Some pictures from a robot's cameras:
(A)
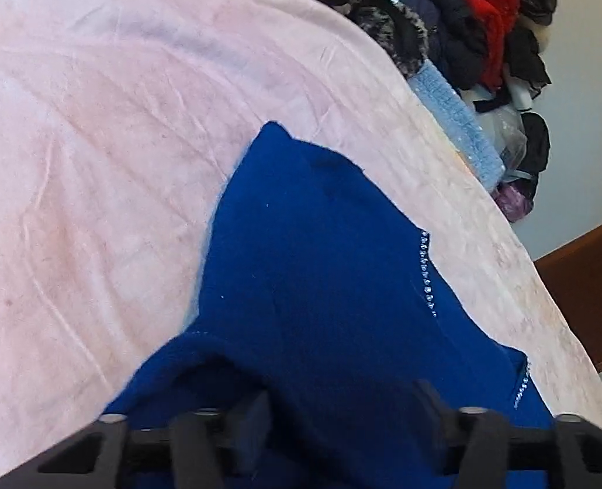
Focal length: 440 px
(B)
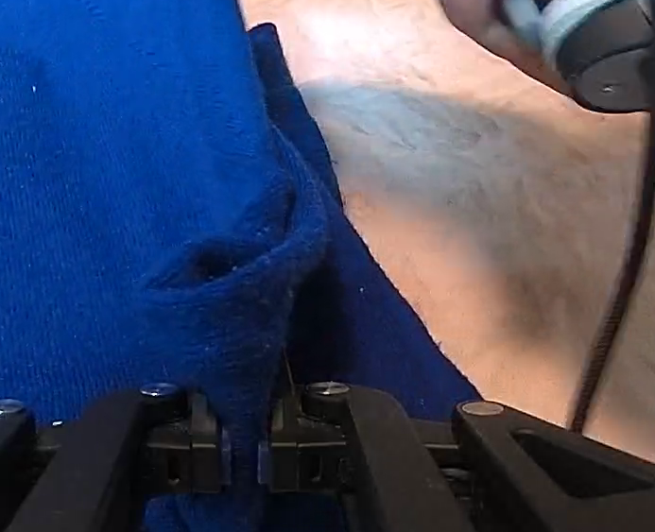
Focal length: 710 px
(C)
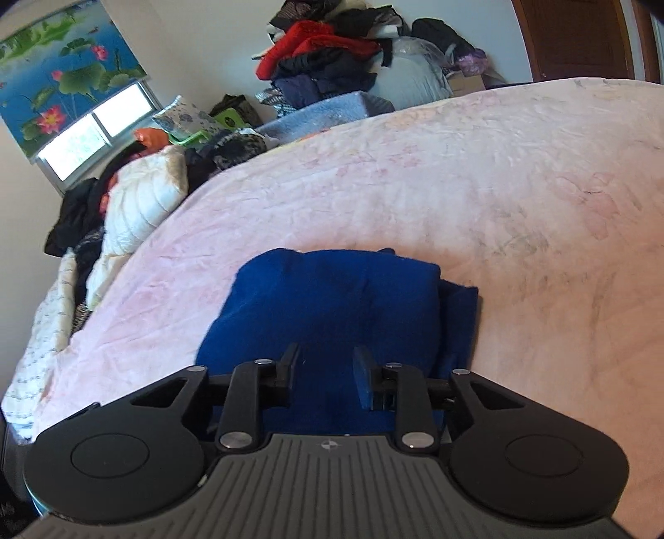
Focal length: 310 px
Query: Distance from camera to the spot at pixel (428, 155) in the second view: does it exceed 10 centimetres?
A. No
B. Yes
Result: B.
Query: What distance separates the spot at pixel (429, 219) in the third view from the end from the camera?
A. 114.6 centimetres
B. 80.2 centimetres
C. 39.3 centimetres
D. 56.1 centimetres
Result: C.
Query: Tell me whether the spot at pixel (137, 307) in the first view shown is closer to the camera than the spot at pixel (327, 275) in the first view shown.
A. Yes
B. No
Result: A.
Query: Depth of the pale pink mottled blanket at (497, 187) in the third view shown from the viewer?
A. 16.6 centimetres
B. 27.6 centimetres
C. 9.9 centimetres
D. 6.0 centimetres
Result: B.
